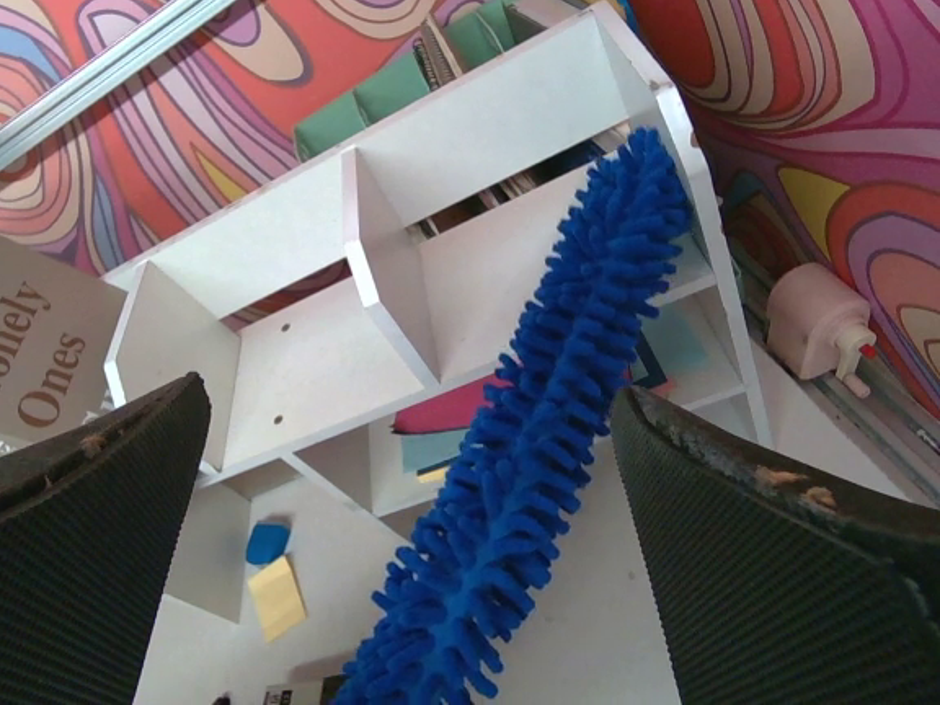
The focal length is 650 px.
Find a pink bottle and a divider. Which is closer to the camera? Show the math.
Pink bottle: at (818, 317), depth ≈ 52.7 cm
Divider: at (382, 257), depth ≈ 41.1 cm
Depths: 41.1 < 52.7
Closer to the camera: divider
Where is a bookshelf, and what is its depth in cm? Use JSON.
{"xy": [310, 382], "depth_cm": 49.4}
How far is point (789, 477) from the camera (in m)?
0.090
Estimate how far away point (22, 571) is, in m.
0.081
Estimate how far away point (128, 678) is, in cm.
11.1
